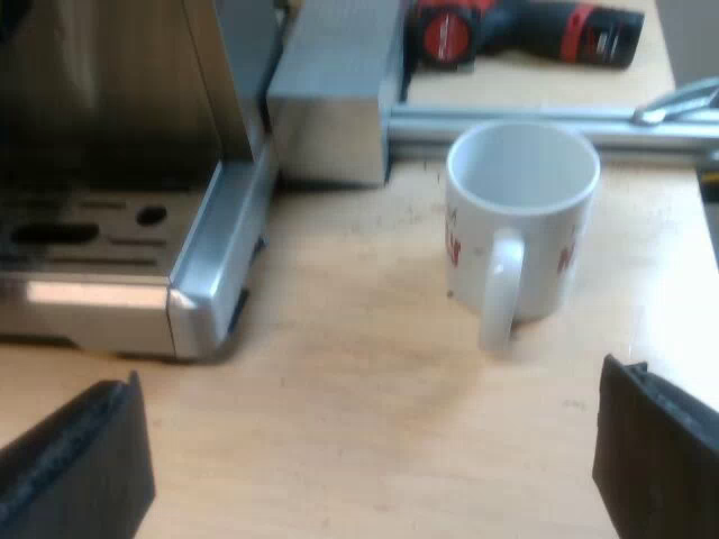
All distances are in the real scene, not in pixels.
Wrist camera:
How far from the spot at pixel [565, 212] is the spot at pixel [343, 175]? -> 19.9 centimeters
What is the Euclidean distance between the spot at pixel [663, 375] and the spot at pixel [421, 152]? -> 24.0 centimeters
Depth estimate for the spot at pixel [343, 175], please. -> 50.5 centimeters
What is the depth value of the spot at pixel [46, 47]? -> 41.6 centimeters
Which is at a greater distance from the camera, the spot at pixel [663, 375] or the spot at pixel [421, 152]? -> the spot at pixel [421, 152]
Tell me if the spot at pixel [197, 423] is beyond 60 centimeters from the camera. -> no
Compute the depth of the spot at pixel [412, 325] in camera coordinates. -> 42.2 centimeters
